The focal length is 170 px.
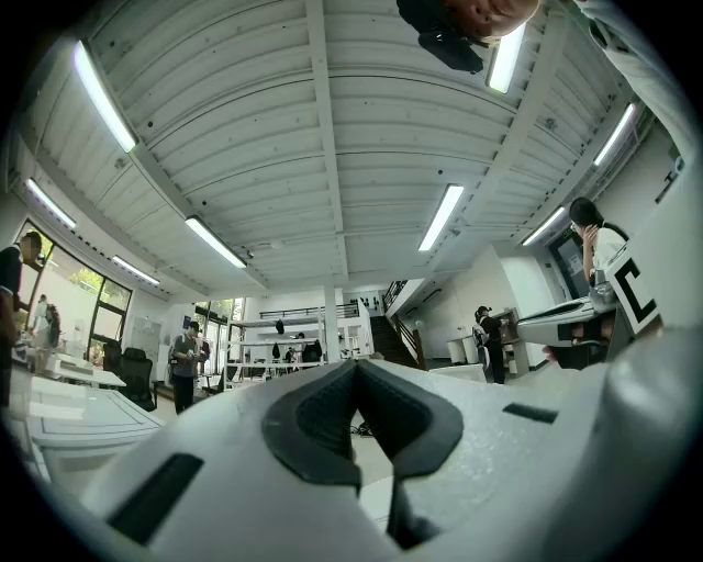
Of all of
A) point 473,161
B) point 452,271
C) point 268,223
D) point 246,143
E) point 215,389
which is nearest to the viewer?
point 246,143

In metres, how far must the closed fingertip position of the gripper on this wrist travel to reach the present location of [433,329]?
6.287

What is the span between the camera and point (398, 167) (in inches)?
64.67

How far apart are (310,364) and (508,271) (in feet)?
14.768

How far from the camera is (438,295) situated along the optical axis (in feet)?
17.076

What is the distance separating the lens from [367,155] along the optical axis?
1.495 m

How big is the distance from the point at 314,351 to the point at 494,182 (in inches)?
149.81

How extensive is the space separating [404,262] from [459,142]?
102.15 inches

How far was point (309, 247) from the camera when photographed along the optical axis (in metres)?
2.782

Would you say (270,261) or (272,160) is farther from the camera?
(270,261)

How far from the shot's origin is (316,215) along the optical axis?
7.100ft

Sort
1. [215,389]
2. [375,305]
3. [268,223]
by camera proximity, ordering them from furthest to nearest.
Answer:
[375,305] > [215,389] > [268,223]

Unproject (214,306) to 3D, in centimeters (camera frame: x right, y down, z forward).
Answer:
(-564.2, 110.8, 554.6)

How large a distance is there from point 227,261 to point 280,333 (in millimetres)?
1728

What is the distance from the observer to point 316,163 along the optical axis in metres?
1.504

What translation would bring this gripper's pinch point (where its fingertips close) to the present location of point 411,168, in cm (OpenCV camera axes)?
(65.8, -134.6, 155.0)

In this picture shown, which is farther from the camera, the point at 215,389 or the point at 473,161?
the point at 215,389

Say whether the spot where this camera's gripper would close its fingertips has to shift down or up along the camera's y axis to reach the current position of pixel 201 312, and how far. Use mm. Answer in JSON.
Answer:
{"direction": "down", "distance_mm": 1195}

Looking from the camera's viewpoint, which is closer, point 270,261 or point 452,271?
point 270,261

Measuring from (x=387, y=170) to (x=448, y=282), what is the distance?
13.960 ft

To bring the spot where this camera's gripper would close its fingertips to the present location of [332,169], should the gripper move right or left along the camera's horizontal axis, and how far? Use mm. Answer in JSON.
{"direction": "left", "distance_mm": 218}

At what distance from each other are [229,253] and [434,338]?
6185 mm

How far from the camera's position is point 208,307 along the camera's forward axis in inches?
207.90

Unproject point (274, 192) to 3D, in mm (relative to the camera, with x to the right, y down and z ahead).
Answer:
(-946, -1036, 1731)

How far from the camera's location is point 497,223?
101.71 inches

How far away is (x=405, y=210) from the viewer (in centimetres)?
225.0

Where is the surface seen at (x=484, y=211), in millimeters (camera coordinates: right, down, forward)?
(2254, -1179, 2301)
